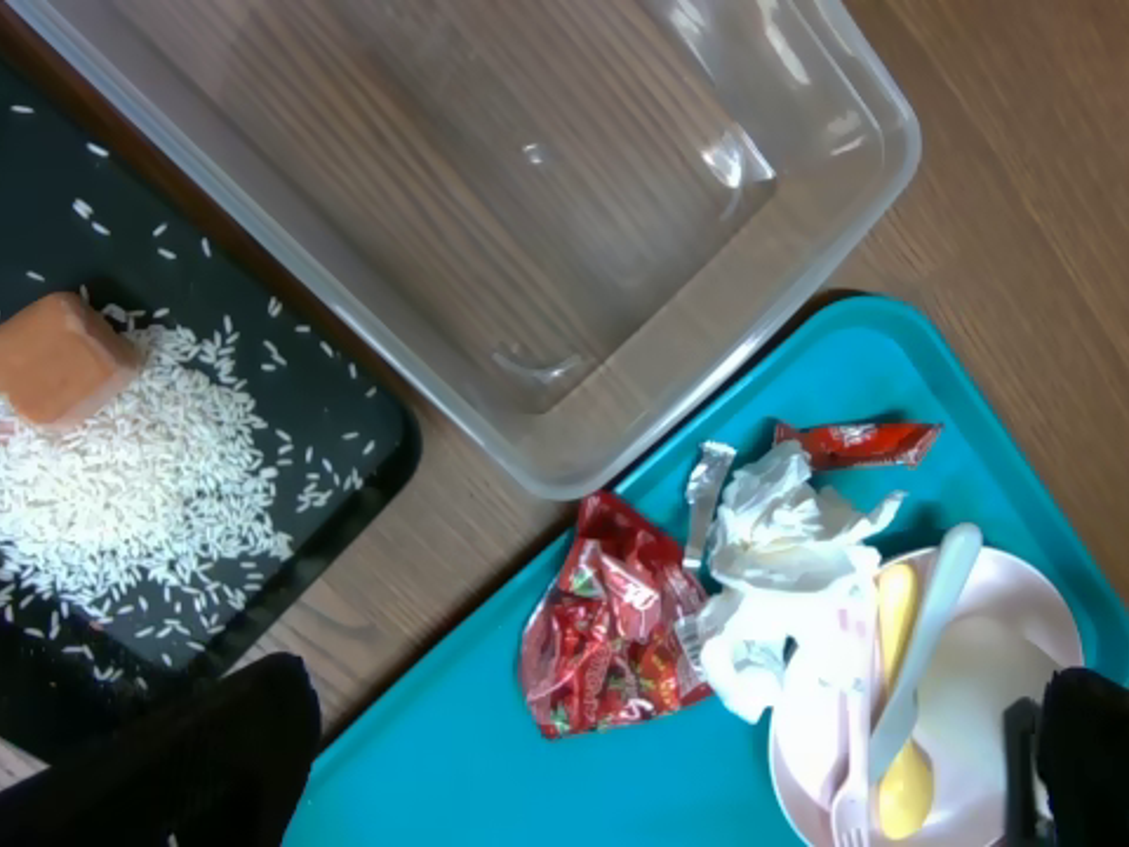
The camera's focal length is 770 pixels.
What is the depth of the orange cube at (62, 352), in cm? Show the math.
Real size ≈ 4.2 cm
Edges: (10, 405), (98, 317)
Size in the image = √((98 - 10)² + (405 - 317)²) = 124 px
Depth = focal length · real size / size in the image = 770 · 4.2 / 124 = 26.1 cm
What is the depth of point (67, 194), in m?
0.280
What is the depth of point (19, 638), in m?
0.299
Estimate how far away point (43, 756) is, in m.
0.298
